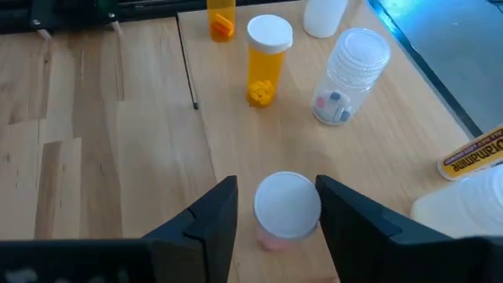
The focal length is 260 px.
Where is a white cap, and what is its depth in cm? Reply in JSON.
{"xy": [287, 206], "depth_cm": 9.4}
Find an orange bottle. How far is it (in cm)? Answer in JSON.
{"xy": [266, 58], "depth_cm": 15.0}
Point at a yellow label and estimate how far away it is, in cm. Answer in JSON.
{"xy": [471, 157], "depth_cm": 15.8}
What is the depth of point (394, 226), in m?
0.063
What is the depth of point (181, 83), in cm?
38.2
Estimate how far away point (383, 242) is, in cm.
6.0
